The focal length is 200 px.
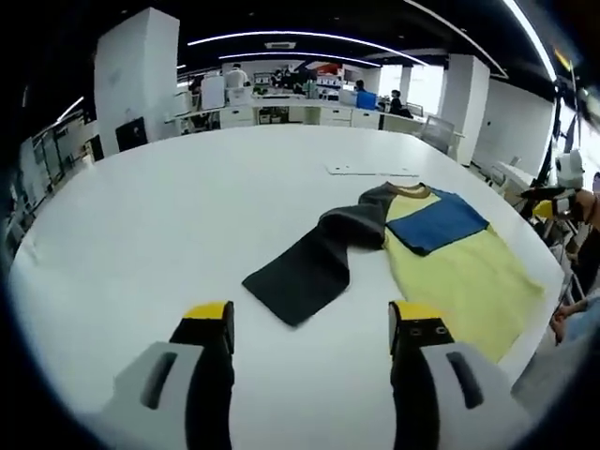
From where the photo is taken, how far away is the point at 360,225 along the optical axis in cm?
27.3

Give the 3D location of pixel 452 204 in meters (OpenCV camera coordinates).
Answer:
(0.362, -0.041, 0.405)

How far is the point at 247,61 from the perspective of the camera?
175.75 inches

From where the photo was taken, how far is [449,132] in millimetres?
2027

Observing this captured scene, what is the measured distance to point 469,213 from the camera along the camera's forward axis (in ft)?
1.24

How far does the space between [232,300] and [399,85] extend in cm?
673.8

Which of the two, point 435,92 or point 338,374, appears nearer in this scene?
point 338,374

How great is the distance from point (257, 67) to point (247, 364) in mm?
6873

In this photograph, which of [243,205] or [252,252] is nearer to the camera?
[252,252]

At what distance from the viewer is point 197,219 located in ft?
1.06

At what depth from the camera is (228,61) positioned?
429.5cm

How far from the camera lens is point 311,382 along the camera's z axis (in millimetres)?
140

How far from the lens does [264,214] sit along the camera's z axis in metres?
0.35

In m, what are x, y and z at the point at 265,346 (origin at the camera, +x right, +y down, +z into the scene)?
(-0.044, 0.127, 0.167)

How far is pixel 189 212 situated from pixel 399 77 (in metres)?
6.76

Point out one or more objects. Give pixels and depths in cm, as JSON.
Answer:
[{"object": "white table", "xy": [169, 216], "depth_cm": 32.7}, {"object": "dark grey sleeve", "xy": [314, 262], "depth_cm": 25.0}, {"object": "thin white flat strip", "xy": [372, 172], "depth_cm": 52.8}, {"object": "blue sleeve", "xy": [438, 223], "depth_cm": 33.6}]

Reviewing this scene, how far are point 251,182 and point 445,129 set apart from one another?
286.6 centimetres

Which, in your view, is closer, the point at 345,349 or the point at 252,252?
the point at 345,349
